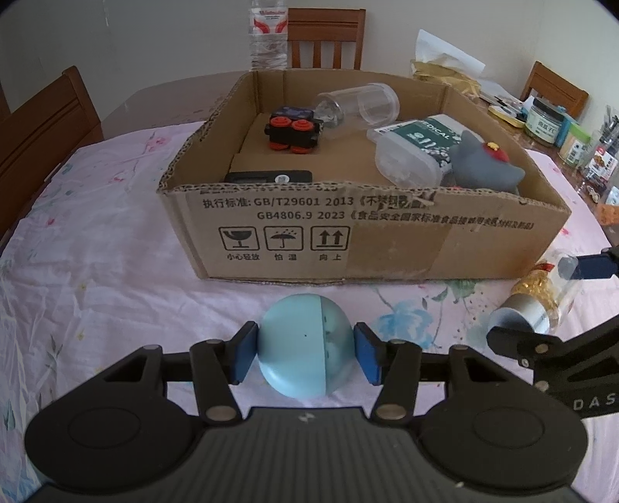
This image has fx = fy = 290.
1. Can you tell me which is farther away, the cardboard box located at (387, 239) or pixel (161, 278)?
pixel (161, 278)
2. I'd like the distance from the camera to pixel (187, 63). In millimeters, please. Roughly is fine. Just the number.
969
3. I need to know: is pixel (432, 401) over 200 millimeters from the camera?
No.
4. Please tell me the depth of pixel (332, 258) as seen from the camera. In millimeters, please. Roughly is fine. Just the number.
163
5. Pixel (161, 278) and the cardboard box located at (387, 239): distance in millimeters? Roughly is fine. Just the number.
150
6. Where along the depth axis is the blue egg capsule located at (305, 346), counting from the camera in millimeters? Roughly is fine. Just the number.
133
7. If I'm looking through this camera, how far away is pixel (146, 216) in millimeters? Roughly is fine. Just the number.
221
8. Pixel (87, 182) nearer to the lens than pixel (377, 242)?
No.
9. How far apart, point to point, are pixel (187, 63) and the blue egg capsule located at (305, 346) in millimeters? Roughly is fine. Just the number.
1338
